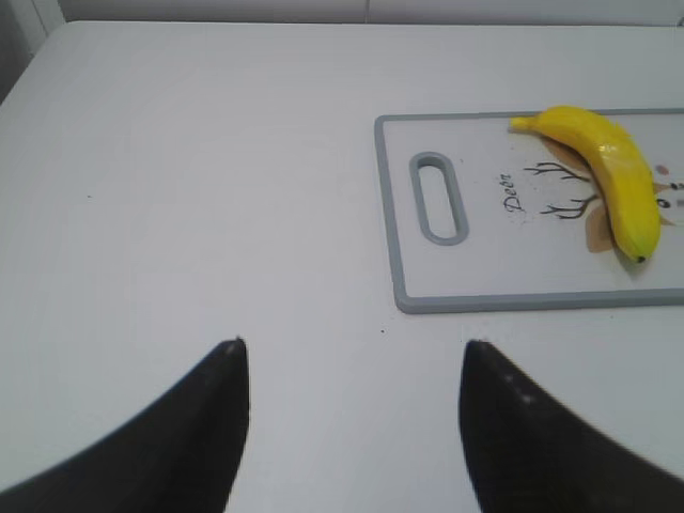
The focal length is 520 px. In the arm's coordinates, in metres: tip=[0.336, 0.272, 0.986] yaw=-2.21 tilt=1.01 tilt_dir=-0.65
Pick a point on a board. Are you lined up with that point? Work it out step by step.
Board: at (398, 246)
Going straight down, the gripper lands: below the image
Offset right in the image ≈ 0.045 m
Offset up in the image ≈ 0.211 m
Image right, in the arm's axes = (cos(yaw), sin(yaw)) = (cos(-2.21), sin(-2.21)) = (-0.597, -0.803)
Image up, in the arm's axes = (-sin(yaw), cos(yaw)) = (0.803, -0.597)
Move = offset right × image right + offset up × image up = 0.045 × (-0.597, -0.803) + 0.211 × (0.803, -0.597) = (0.143, -0.162) m
Goal = tip + move = (0.336, 0.272) + (0.143, -0.162) = (0.479, 0.110) m
Distance to move = √(0.143² + (-0.162)²) = 0.216 m
Lined up (within 0.02 m)? 0.216 ≥ 0.02, so no
